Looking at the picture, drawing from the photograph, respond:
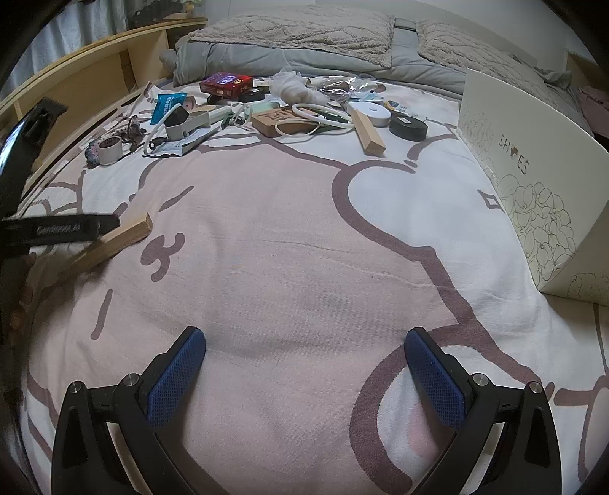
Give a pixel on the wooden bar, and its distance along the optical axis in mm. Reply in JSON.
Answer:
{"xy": [122, 240], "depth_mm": 129}

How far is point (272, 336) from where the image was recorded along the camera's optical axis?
0.099m

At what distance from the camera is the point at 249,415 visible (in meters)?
0.079

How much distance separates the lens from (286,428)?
7.6cm

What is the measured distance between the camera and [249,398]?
0.083 meters

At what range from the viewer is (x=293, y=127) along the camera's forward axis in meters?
0.223

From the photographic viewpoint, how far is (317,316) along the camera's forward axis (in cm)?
10.5

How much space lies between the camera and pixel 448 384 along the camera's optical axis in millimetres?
63

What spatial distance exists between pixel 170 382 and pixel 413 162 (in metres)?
0.242

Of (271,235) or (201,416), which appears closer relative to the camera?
(201,416)

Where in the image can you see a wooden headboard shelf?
[76,88]

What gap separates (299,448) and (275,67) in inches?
32.08

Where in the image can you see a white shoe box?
[533, 183]

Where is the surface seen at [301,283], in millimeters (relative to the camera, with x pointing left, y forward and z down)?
(2, 115, 11)

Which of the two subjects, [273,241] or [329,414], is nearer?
[329,414]

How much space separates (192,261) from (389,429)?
0.429ft

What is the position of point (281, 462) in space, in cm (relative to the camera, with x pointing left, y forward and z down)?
(1.0, 6.6, 7.8)

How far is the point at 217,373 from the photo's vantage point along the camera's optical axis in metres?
0.089

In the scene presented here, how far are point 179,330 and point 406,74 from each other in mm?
821
